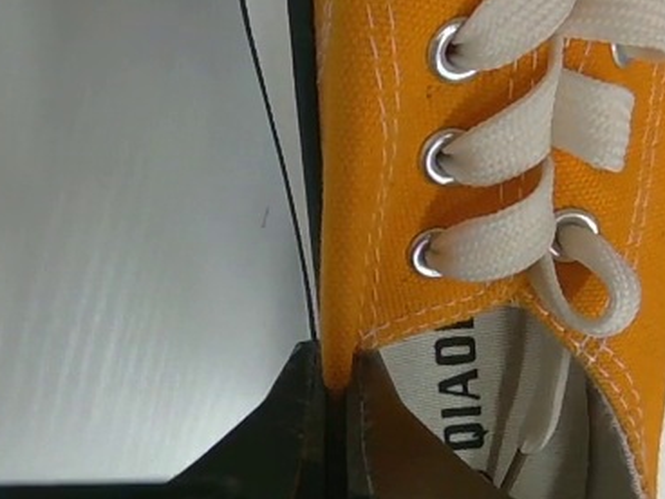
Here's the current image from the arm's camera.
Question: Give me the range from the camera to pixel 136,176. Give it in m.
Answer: about 0.194 m

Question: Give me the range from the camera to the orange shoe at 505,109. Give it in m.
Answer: about 0.104 m

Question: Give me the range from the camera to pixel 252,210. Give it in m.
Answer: about 0.207 m

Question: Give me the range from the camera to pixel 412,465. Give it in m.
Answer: about 0.083 m

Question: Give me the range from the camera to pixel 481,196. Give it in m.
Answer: about 0.111 m

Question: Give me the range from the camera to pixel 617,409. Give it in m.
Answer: about 0.124 m

